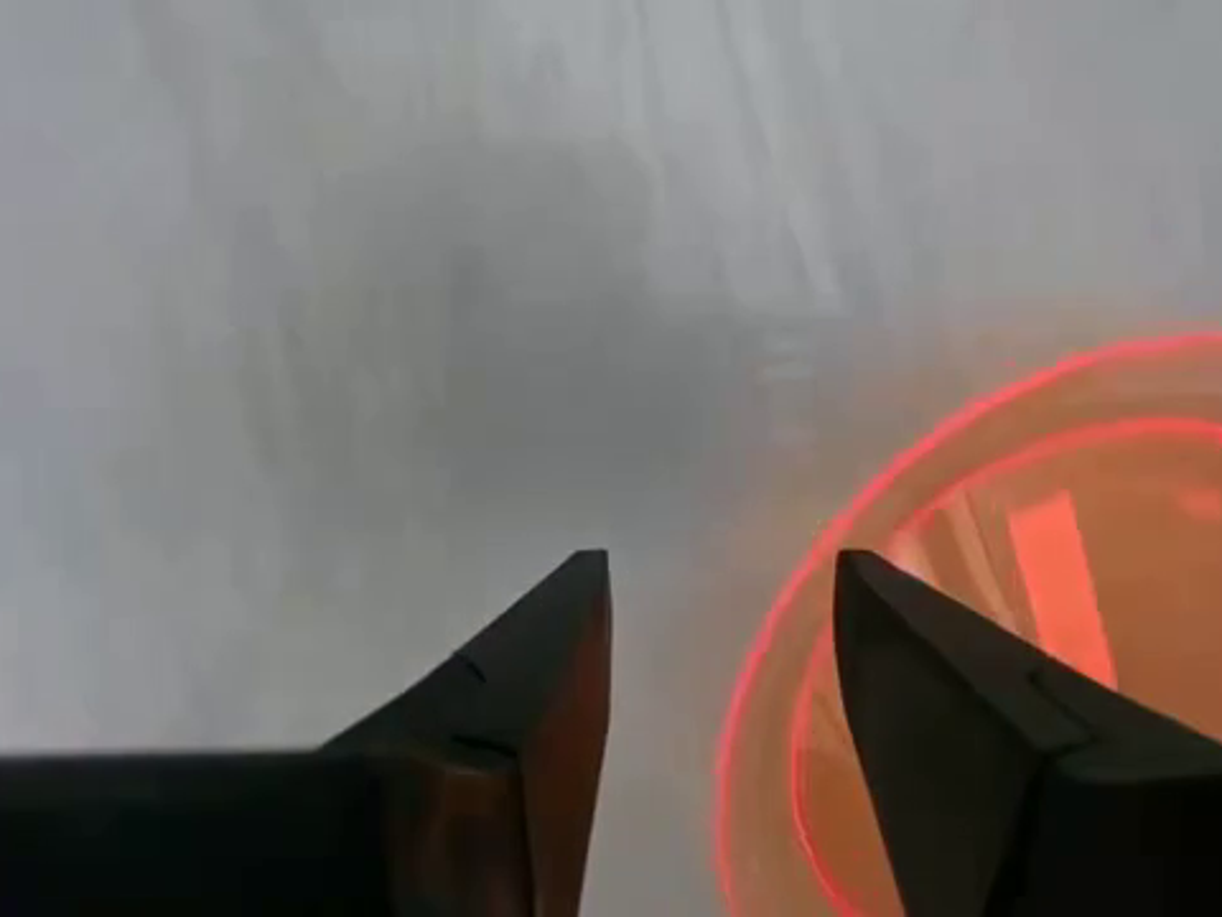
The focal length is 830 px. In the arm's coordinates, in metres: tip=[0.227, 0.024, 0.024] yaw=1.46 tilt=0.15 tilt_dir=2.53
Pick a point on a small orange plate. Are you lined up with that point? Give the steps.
Small orange plate: at (1108, 612)
Where the gripper would land: (697, 528)
Gap right in the picture ~ 0.078 m
Gap up in the picture ~ -0.019 m
Picture right, in the arm's axes = (cos(yaw), sin(yaw)) = (cos(1.46), sin(1.46)) = (0.111, 0.994)
Picture up, in the arm's axes = (-sin(yaw), cos(yaw)) = (-0.994, 0.111)
Move = gap right * picture right + gap up * picture up = 0.078 * (0.111, 0.994) + (-0.019) * (-0.994, 0.111) = (0.028, 0.075) m
New position = tip + move = (0.227, 0.024) + (0.028, 0.075) = (0.255, 0.099) m
Distance to move = sqrt(0.028**2 + 0.075**2) = 0.080 m
Lined up (within 0.02 m)? 0.080 >= 0.02, so no
